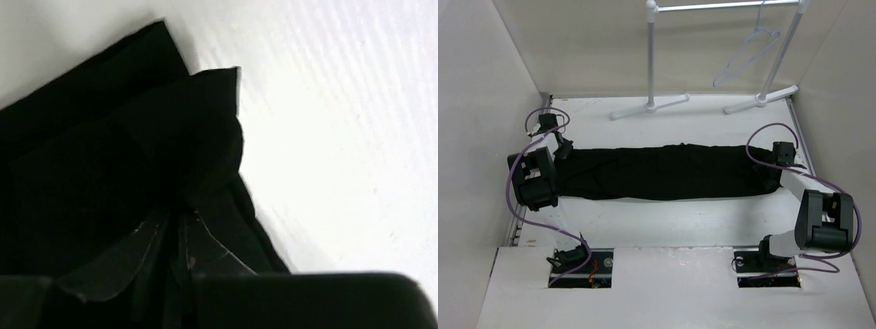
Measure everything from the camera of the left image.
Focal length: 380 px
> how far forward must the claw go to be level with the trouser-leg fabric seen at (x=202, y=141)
18 millimetres.
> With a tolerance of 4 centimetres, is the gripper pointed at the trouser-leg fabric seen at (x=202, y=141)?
yep
